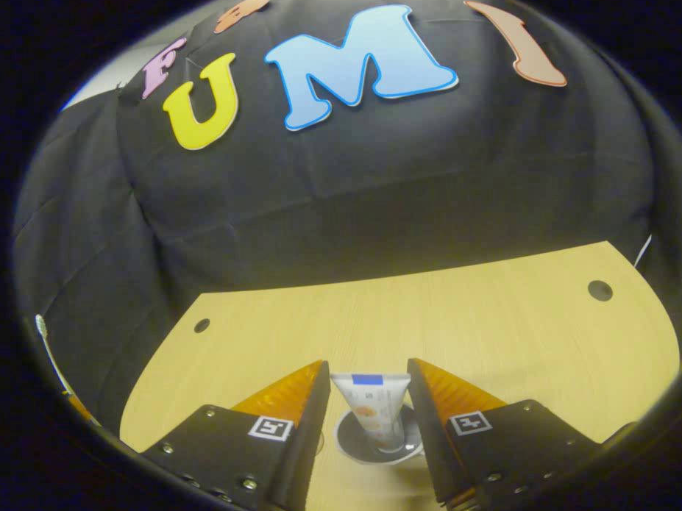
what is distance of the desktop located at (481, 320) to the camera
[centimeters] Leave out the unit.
30.0

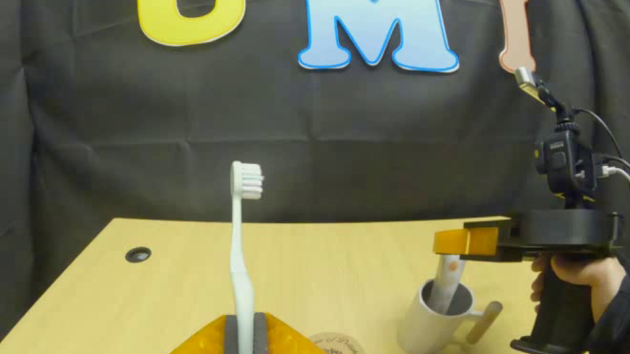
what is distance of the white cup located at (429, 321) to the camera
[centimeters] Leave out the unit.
32.4

